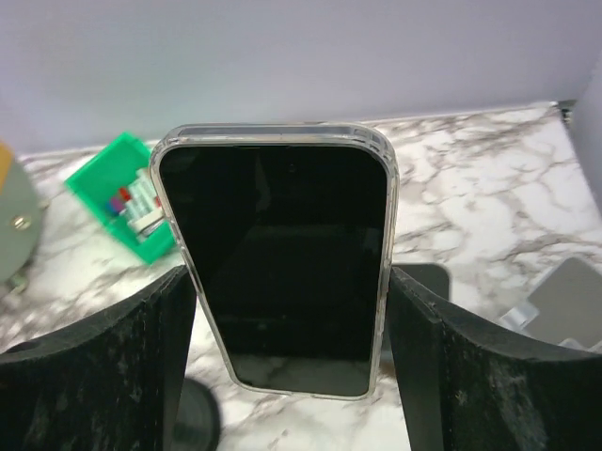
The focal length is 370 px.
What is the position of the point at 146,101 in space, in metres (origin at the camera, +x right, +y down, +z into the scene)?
(-0.251, -0.203, 0.583)

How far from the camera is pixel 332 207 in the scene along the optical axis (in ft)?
0.374

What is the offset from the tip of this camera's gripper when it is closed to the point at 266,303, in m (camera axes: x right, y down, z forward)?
(-0.009, 0.011, 0.001)

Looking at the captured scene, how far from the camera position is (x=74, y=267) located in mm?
549

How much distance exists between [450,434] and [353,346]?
0.083m

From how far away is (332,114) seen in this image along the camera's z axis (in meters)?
0.590

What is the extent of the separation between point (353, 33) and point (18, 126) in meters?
0.603

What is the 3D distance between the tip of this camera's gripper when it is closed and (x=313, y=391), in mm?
79

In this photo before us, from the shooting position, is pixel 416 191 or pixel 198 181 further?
pixel 416 191

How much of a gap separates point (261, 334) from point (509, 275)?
0.362 metres

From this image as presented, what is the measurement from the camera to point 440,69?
50.6cm

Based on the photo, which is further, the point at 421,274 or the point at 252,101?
the point at 252,101

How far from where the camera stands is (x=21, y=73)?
0.546 meters

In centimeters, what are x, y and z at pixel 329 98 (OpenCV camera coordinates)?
(3.9, -19.9, 56.2)

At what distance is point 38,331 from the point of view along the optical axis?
1.656 feet

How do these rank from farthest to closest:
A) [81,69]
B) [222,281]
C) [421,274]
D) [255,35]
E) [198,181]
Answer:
[81,69] > [255,35] > [421,274] > [222,281] > [198,181]

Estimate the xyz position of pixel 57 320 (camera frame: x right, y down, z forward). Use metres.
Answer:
(-0.343, 0.129, 0.508)

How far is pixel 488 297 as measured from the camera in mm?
414

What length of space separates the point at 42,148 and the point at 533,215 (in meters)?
0.832

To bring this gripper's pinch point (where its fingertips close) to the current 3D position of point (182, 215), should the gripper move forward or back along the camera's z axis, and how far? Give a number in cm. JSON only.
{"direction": "back", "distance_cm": 2.6}

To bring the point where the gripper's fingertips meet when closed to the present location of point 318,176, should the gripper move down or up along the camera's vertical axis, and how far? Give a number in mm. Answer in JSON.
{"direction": "up", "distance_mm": 34}

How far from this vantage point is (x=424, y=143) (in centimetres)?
53.9

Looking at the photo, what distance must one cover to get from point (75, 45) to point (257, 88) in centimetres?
25.2

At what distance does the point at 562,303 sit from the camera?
0.314m

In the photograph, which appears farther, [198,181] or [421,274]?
[421,274]

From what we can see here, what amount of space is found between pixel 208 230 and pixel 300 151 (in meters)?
0.046

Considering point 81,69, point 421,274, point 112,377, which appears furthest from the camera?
point 81,69
